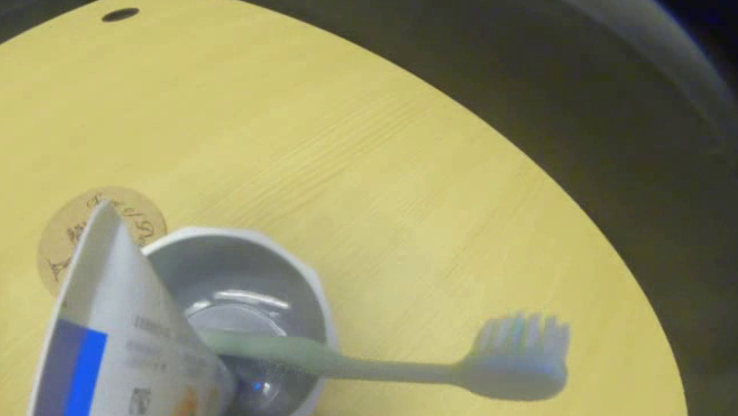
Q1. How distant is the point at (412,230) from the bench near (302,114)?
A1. I'd say 0.134 metres.

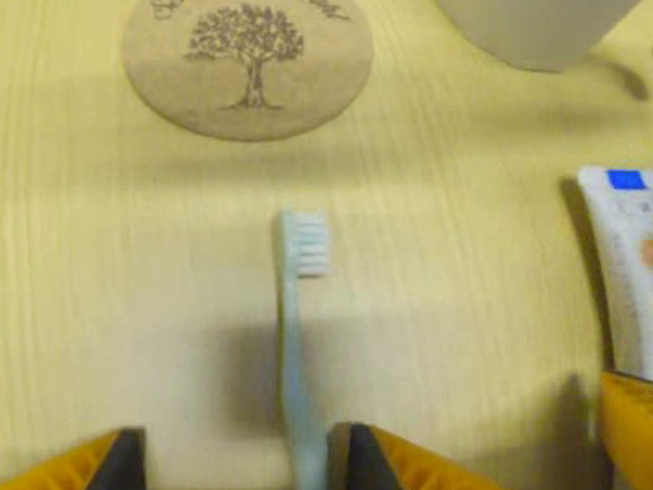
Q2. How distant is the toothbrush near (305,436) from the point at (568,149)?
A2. I'd say 0.146 metres.

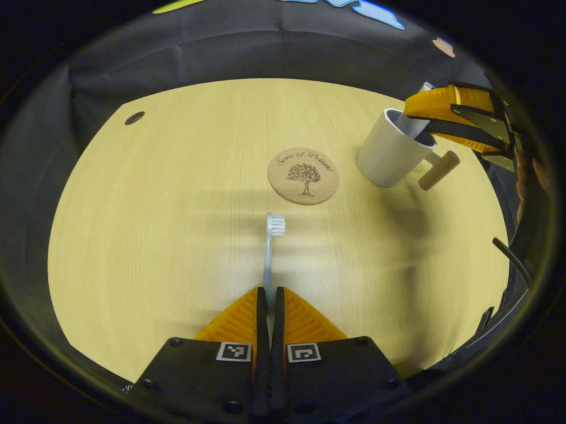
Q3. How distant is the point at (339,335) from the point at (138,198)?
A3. I'd say 0.251 metres.

